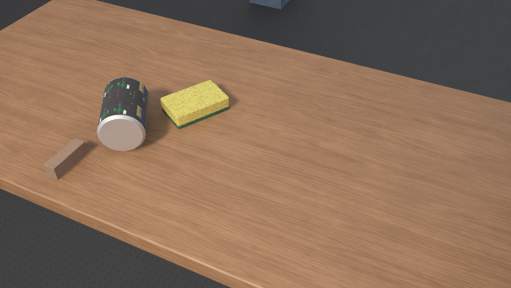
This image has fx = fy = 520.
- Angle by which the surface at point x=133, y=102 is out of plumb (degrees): 55
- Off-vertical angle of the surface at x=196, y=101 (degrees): 90
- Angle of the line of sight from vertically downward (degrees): 48
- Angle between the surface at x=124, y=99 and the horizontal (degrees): 13
